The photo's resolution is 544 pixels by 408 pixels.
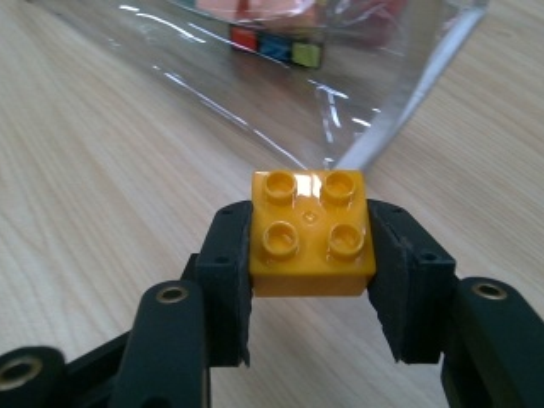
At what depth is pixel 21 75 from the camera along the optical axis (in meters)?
0.204

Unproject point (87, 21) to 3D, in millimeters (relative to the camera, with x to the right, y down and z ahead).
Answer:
(-115, -115, 232)

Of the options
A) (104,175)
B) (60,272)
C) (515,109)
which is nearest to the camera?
(60,272)

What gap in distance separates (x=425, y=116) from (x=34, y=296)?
204 mm

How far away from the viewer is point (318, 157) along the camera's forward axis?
0.184 m

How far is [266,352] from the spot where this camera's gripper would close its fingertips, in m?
0.054

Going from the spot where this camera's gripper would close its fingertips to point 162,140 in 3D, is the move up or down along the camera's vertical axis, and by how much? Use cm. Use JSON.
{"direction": "up", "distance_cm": 3.8}

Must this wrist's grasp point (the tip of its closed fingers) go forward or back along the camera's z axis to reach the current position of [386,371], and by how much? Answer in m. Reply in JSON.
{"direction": "forward", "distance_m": 0.021}

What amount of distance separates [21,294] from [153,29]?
0.170 metres

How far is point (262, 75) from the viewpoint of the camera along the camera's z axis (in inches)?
8.42

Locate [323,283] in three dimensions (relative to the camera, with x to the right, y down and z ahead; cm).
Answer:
(1.1, 1.7, 8.0)

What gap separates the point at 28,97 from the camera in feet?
0.643

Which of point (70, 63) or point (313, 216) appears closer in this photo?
point (313, 216)

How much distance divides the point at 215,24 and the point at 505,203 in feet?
0.648

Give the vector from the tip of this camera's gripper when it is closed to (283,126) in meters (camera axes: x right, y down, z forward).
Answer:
(-0.005, -0.047, 0.081)

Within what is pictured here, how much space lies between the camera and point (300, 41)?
0.205 metres

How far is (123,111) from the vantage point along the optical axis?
194mm

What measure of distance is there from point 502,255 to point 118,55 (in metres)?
0.228

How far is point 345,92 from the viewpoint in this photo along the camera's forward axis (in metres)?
0.209

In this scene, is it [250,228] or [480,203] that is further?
[480,203]

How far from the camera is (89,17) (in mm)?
234

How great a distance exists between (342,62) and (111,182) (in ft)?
0.488

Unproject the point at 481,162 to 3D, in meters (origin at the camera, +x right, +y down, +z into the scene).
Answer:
(0.108, -0.021, 0.187)

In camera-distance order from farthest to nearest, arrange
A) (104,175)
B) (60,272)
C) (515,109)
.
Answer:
1. (515,109)
2. (104,175)
3. (60,272)

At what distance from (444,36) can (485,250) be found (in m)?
0.152

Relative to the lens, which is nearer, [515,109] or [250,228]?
[250,228]

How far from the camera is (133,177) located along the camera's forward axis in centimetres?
17.3
